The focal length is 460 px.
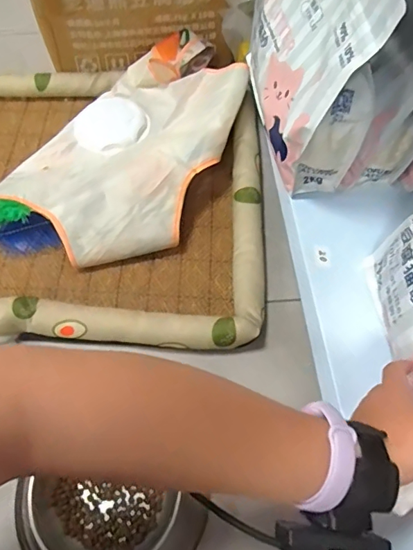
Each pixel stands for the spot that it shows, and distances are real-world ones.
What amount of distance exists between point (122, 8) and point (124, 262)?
0.394 m

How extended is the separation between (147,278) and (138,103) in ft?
0.912

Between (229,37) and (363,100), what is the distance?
1.141ft

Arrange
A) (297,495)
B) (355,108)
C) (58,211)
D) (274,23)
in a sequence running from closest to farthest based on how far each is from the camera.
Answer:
(297,495) < (355,108) < (274,23) < (58,211)

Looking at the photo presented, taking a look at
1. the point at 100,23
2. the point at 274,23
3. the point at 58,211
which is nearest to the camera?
the point at 274,23

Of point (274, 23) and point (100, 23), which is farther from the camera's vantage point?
point (100, 23)

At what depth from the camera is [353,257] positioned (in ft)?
1.844

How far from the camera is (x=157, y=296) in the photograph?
61.8cm

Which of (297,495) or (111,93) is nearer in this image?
(297,495)

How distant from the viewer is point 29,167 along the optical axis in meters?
0.659

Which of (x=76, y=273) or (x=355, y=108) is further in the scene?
(x=76, y=273)

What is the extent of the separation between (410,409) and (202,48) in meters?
0.587

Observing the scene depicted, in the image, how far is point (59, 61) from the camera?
0.748m

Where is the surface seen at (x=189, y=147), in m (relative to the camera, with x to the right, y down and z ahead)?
(-0.024, -0.180, 0.628)

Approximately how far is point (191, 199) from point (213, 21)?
30.2 cm

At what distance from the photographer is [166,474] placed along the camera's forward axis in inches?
10.18

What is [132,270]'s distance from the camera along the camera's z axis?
2.077 ft

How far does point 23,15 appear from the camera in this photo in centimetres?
80.3

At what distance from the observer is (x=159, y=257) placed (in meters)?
0.642

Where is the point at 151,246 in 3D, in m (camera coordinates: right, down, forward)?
(-0.075, -0.041, 0.619)

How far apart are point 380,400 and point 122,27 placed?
0.646m

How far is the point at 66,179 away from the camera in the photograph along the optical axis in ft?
2.108

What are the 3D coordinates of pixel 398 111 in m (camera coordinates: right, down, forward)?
(0.206, -0.177, 0.482)
